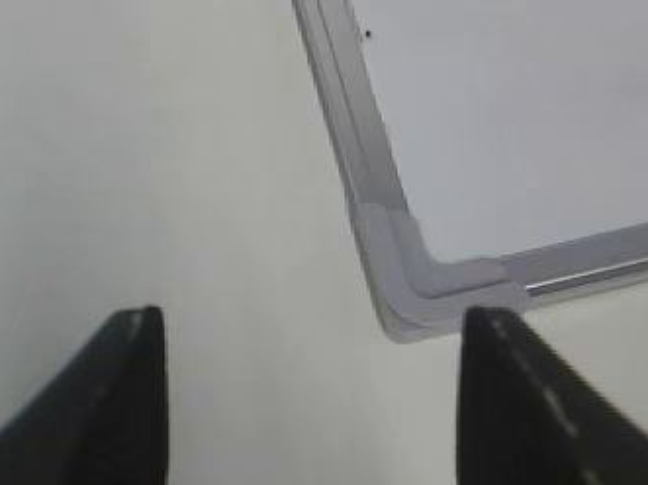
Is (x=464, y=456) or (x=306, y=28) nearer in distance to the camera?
(x=464, y=456)

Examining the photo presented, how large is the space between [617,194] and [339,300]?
0.108 metres

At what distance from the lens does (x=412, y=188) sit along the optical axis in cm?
35.8

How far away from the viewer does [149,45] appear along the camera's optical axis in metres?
0.386

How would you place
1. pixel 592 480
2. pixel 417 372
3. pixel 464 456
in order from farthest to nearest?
1. pixel 417 372
2. pixel 464 456
3. pixel 592 480

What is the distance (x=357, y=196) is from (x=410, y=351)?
2.30 inches

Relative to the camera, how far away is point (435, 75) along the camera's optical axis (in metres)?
0.373

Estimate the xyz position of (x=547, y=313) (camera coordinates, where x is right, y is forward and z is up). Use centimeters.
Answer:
(7.8, 34.9, -2.4)

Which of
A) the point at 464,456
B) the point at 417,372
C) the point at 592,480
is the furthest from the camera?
the point at 417,372

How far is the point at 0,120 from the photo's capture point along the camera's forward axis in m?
0.377

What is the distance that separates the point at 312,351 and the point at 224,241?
0.052 m

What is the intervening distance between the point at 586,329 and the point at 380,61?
0.125m

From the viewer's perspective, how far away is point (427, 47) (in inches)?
14.83

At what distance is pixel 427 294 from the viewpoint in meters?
0.343

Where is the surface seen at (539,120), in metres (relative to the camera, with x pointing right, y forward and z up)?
(0.081, 0.366, 0.046)

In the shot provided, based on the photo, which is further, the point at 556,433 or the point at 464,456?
the point at 464,456

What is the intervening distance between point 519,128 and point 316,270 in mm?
94

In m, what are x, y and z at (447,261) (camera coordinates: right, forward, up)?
(0.044, 0.349, -0.006)

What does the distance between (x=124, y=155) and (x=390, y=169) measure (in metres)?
0.104

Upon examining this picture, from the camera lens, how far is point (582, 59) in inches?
14.72

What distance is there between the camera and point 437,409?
1.111 ft

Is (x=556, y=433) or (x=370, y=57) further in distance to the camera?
(x=370, y=57)

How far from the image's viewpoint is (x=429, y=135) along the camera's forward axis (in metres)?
0.365
